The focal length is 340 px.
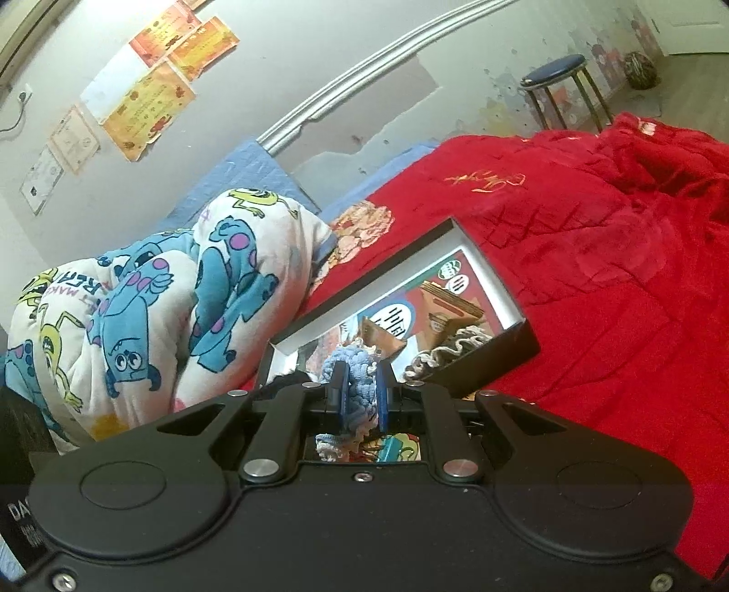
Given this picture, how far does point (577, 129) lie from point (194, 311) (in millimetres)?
1794

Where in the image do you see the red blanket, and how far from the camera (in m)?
(592, 273), 0.238 m

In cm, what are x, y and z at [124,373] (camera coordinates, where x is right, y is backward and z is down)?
(-40.8, -46.3, 14.9)

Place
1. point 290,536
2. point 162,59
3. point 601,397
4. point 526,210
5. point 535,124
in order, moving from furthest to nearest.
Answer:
point 535,124, point 162,59, point 526,210, point 601,397, point 290,536

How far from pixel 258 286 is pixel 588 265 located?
467 millimetres

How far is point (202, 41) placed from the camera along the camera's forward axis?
0.960 m

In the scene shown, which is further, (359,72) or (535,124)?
(535,124)

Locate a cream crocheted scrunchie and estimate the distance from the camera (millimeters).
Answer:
[451, 349], 241 millimeters

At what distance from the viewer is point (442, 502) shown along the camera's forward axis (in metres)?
0.047

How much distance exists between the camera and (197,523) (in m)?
0.038

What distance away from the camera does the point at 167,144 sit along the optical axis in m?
1.082

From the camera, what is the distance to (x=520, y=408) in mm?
79

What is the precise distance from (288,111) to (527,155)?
0.973 m

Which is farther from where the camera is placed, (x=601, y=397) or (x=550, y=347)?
(x=550, y=347)

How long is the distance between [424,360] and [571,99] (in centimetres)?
177.2

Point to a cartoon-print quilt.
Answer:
(151, 310)

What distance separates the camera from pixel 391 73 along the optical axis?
1.154 metres

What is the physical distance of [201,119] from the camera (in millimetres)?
1082

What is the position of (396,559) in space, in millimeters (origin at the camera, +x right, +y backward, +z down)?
(5, -35, 37)

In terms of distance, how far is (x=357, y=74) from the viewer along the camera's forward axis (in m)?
1.137
